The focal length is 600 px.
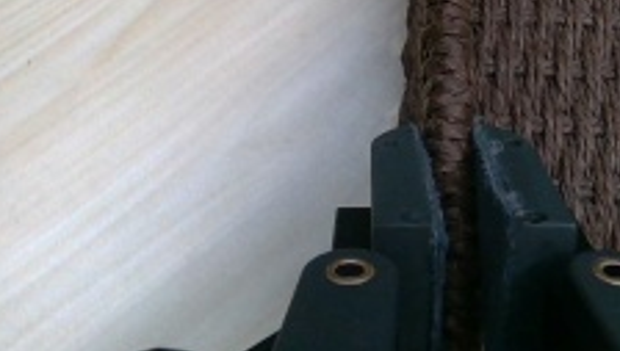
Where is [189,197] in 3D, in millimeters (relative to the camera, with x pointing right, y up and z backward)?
(-42, -8, -225)

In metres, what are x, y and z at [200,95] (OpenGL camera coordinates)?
(-0.042, 0.032, -0.240)

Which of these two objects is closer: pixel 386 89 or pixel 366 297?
pixel 366 297

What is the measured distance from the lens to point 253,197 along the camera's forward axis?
223mm

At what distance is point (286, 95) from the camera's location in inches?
9.33

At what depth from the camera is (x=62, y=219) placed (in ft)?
0.744

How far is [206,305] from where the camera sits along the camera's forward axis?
0.694 ft

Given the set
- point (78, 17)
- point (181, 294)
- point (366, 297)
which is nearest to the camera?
point (366, 297)

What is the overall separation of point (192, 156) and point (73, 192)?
1.71 inches

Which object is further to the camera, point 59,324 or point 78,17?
point 78,17

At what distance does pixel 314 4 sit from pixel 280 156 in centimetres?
7.0

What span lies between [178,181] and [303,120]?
2.00 inches

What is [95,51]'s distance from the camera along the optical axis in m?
0.251

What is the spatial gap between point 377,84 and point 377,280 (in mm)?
172

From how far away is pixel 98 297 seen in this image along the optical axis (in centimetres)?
21.6

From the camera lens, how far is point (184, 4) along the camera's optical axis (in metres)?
0.256

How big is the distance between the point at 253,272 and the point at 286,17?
0.347ft

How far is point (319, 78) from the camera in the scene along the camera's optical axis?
0.239 meters

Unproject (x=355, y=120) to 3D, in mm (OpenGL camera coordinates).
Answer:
(18, 21, -231)

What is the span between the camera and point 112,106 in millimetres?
241

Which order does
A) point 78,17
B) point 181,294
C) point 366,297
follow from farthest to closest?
point 78,17
point 181,294
point 366,297

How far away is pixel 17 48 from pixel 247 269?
0.435ft
